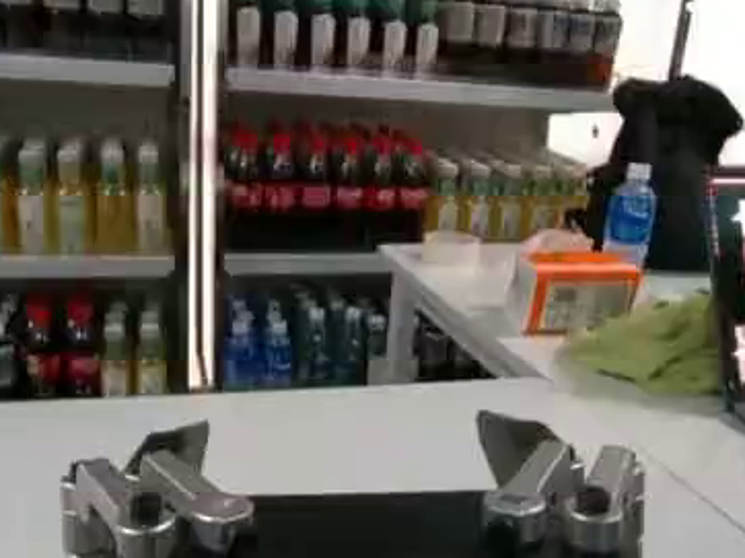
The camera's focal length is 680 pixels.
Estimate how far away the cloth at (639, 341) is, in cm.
77.0
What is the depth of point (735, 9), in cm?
217.2
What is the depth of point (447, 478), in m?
0.534
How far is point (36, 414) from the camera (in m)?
0.576
